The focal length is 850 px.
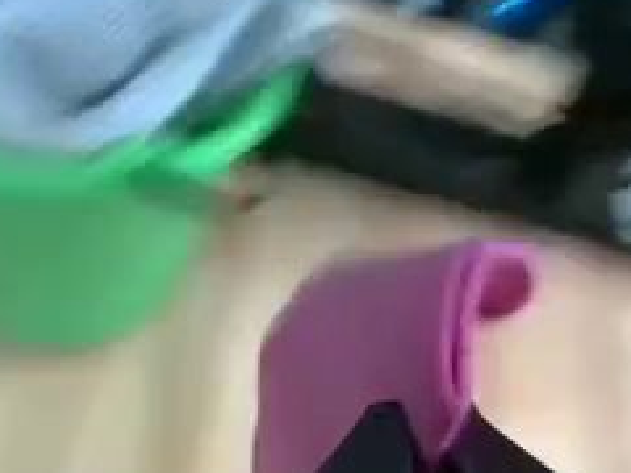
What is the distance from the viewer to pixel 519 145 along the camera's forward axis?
509mm

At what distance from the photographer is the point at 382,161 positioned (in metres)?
0.478

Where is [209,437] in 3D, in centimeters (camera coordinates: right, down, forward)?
(-4.4, 8.4, 35.4)

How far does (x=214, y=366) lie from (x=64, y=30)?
17.7cm

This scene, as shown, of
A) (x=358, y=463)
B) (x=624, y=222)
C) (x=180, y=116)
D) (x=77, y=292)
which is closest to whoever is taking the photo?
(x=358, y=463)

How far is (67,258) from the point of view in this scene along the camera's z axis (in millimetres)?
304

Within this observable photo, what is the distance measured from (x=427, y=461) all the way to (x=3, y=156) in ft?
0.644

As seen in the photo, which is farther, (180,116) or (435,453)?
(180,116)

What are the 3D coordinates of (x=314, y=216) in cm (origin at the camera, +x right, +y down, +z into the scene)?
(0.0, -1.0, 46.1)

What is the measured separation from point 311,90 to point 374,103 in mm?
56

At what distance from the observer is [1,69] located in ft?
0.802

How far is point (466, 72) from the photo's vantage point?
560 mm

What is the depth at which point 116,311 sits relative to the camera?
13.90 inches

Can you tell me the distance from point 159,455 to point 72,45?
171mm

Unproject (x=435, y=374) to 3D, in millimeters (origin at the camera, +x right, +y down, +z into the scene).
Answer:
(14, 16, 100)

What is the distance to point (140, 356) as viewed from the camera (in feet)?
1.229

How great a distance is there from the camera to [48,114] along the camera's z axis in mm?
249

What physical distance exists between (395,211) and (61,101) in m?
0.257

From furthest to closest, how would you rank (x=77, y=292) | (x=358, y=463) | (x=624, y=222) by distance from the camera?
(x=624, y=222) → (x=77, y=292) → (x=358, y=463)

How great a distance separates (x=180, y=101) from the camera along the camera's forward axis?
261 mm

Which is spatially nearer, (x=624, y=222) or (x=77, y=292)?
(x=77, y=292)

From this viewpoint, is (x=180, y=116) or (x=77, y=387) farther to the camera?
(x=77, y=387)

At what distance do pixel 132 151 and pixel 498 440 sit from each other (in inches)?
7.29
